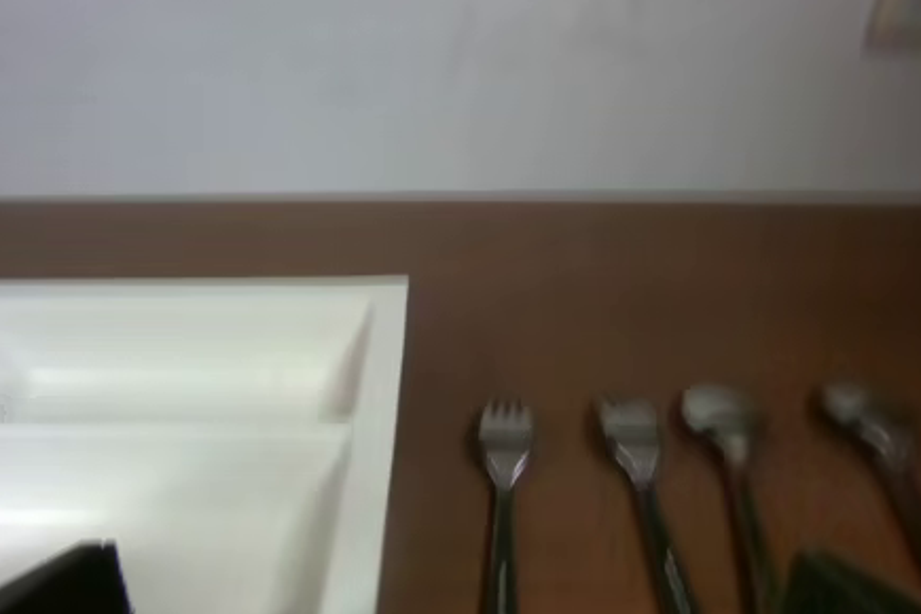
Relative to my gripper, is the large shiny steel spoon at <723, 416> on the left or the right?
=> right
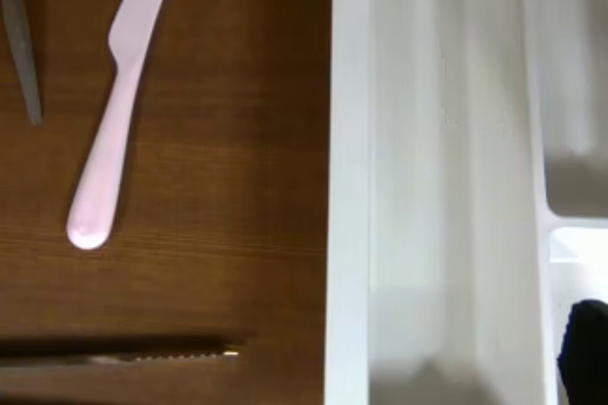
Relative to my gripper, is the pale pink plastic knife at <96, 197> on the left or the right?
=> left
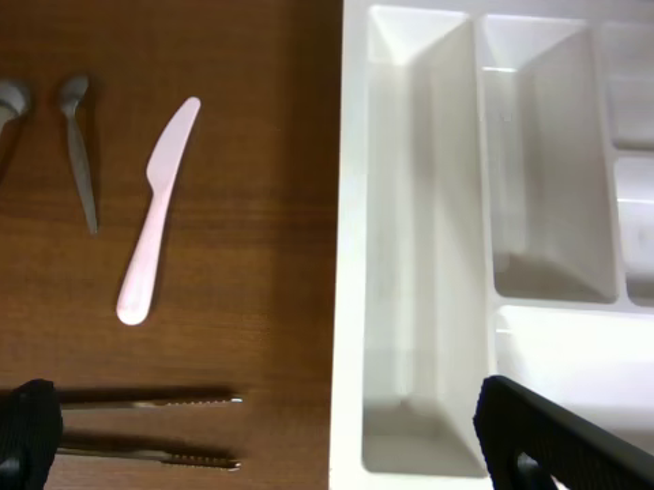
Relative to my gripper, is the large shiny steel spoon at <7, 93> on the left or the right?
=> left
